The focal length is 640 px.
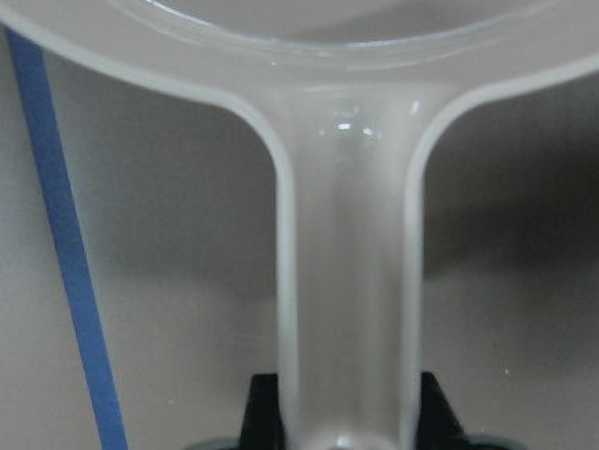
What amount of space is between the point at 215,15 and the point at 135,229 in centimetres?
7.0

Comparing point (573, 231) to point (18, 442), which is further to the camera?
point (18, 442)

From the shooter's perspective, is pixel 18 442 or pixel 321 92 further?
pixel 18 442

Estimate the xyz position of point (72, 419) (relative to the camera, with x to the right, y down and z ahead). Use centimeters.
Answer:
(-8.1, 6.9, 22.8)

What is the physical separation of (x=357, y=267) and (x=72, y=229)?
0.104m

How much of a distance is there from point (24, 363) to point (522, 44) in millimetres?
190

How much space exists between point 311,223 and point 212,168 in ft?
0.201

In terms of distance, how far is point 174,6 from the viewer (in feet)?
0.608

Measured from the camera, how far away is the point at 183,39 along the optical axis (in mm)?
181

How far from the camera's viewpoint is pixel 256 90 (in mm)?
150

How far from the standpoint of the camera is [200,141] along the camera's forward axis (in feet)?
0.650

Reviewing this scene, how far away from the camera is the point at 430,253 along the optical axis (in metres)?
0.204

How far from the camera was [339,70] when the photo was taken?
0.175 m

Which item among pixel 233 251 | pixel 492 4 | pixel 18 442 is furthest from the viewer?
pixel 18 442

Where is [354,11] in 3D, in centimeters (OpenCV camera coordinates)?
(1.6, -6.1, 18.7)

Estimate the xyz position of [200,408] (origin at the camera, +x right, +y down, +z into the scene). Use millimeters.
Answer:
(-35, 64, 224)

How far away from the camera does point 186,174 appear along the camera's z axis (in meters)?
0.201

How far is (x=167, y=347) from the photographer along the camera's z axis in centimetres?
21.8

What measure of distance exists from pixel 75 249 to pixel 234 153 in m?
0.062

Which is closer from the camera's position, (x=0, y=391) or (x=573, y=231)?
(x=573, y=231)

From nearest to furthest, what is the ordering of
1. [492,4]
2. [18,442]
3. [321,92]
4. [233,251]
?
[321,92] → [492,4] → [233,251] → [18,442]

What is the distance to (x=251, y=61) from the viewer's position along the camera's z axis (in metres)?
0.179

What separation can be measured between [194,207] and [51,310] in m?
0.062
